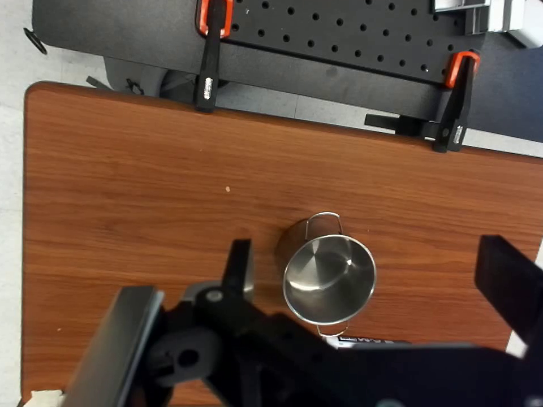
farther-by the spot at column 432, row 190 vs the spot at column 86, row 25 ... 7.3 cm.
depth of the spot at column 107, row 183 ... 42.5 cm.
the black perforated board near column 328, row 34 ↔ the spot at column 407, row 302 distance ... 32.8 cm.
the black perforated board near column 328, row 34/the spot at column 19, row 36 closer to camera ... The black perforated board near column 328, row 34.
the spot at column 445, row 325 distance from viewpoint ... 52.9 cm.
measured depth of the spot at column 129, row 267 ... 45.5 cm.
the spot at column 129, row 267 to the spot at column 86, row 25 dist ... 24.2 cm.
